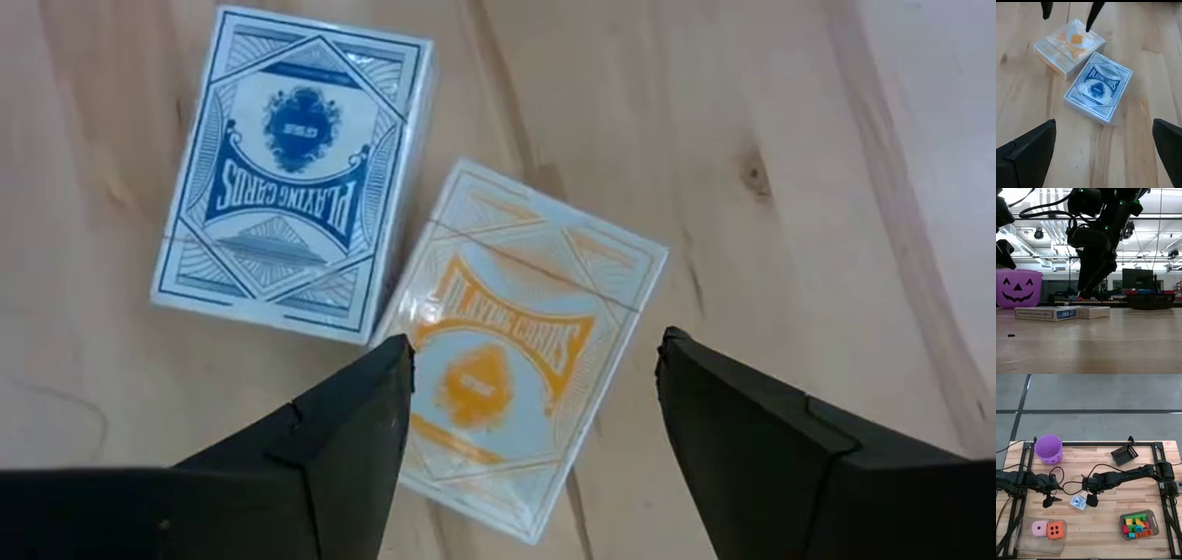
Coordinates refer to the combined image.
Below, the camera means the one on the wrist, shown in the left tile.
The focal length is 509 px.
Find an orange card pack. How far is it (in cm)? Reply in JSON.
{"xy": [504, 343], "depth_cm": 14.2}
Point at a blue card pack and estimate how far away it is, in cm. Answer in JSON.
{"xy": [294, 168], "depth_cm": 14.6}
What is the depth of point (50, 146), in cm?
16.7
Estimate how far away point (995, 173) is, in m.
0.159
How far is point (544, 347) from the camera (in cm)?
14.1
